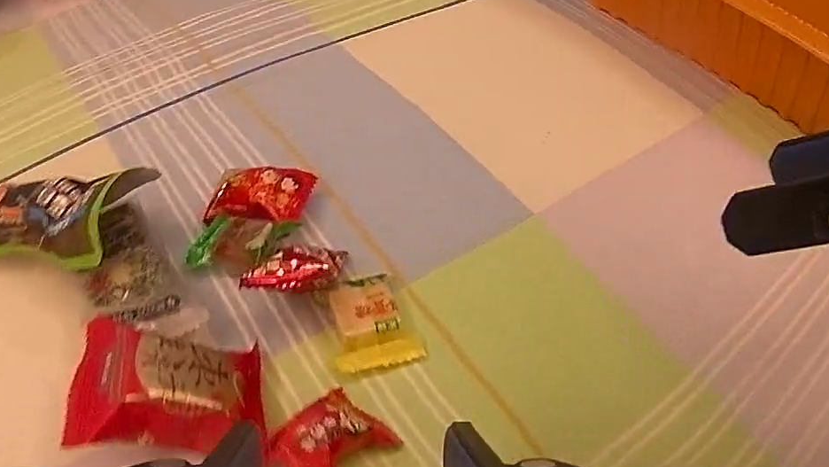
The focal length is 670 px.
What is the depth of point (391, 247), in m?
0.276
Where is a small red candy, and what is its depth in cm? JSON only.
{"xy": [296, 268], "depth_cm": 23.5}
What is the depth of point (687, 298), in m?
0.254
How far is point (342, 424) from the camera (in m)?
0.206
